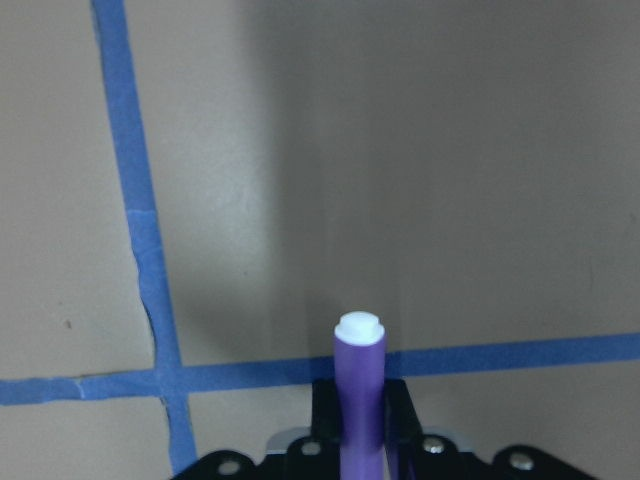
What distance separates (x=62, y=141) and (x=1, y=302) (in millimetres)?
60

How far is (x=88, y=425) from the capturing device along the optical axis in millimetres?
166

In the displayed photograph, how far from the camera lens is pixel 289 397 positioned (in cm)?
16.3

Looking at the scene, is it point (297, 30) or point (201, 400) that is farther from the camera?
point (201, 400)

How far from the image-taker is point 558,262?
0.496 ft

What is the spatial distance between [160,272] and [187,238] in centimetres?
1.5

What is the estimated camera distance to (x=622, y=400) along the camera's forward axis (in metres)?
0.162

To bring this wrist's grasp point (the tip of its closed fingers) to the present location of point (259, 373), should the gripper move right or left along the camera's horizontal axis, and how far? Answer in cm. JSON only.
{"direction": "left", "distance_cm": 3.4}

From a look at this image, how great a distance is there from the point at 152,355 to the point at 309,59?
0.110 meters

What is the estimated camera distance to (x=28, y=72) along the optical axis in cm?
13.9

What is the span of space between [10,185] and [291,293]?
96 mm

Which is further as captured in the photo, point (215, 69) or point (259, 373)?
point (259, 373)

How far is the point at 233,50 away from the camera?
0.452 feet

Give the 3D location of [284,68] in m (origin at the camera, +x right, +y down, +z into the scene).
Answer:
(-0.011, -0.052, 0.139)

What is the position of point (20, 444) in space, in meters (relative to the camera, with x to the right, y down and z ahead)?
(-0.110, 0.074, 0.168)

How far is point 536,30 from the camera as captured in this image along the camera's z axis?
136 millimetres

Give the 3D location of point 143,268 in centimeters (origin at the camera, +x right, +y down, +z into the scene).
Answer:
(-5.9, 0.9, 15.3)

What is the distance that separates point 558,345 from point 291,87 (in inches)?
4.83

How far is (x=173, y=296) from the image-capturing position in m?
0.155

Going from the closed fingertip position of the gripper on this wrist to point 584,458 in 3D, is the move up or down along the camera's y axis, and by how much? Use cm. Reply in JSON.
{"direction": "down", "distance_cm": 2.1}

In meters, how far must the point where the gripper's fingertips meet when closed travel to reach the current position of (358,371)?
0.025

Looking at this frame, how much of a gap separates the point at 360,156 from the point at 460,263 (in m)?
0.048

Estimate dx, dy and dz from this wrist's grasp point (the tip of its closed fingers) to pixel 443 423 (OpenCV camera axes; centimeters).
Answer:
(3.1, 0.7, 0.5)

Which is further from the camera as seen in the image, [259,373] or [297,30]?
[259,373]

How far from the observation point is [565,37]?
0.136 metres
